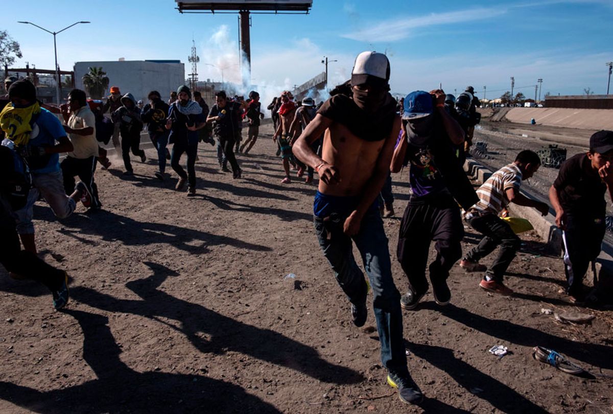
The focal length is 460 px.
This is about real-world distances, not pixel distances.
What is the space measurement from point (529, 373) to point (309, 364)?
1.53m

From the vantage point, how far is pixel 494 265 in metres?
4.51

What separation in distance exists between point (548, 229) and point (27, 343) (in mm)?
5971

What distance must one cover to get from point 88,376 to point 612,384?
3514 mm

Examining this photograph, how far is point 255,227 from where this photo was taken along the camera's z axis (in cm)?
697

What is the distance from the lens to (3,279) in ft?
15.5

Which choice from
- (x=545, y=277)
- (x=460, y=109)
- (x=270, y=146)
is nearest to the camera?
(x=545, y=277)

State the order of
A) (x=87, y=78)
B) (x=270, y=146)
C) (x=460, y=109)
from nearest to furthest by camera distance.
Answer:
(x=460, y=109) → (x=270, y=146) → (x=87, y=78)

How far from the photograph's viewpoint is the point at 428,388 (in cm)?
299

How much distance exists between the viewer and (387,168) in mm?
3055

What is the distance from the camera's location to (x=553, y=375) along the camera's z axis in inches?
124

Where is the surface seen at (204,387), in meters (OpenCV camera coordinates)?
(-0.66, 1.17, 2.98)

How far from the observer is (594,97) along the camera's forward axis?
136ft

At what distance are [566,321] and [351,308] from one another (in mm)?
1858

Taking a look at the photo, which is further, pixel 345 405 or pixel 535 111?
pixel 535 111

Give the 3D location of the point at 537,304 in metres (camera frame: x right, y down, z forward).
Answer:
(2.16, 0.92, 4.30)

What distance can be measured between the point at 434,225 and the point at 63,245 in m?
4.67

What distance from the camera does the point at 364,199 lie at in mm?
2992

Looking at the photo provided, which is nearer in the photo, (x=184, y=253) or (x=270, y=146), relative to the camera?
(x=184, y=253)

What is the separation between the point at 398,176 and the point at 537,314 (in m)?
8.34

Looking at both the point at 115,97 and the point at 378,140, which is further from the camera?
the point at 115,97

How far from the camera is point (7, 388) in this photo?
2.96 meters

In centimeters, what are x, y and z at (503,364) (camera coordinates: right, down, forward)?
(141, 113, 329)
